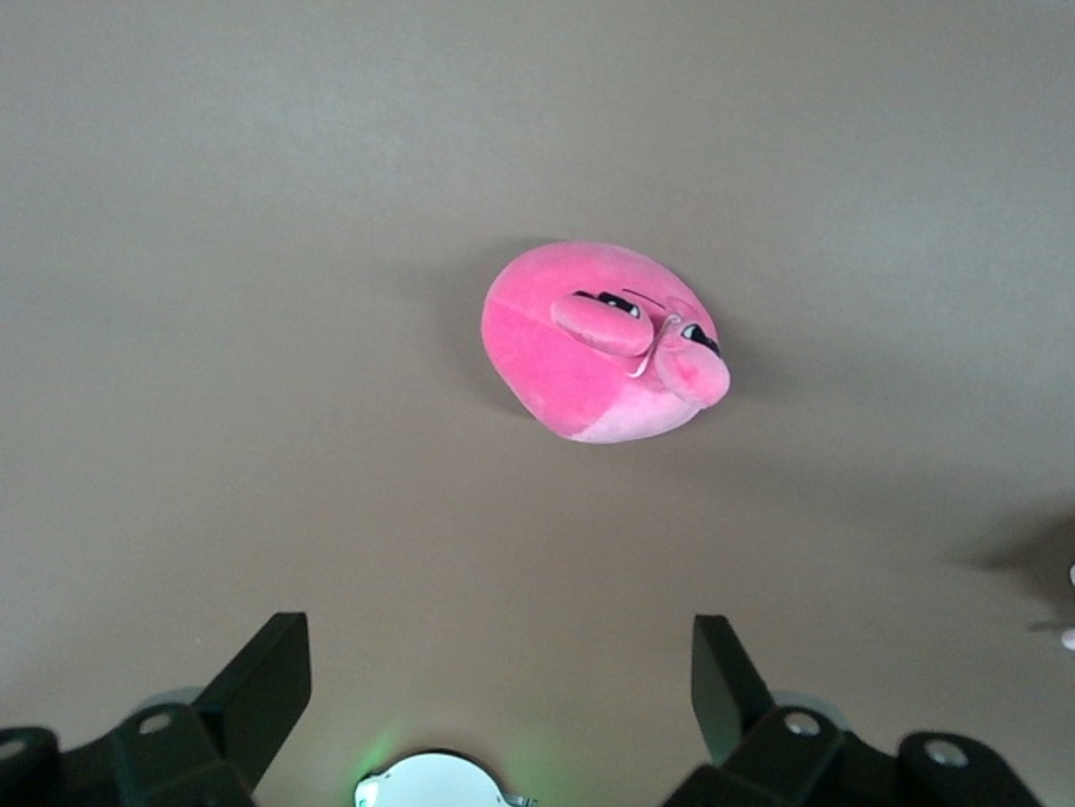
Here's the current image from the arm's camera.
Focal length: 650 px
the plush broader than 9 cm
Yes
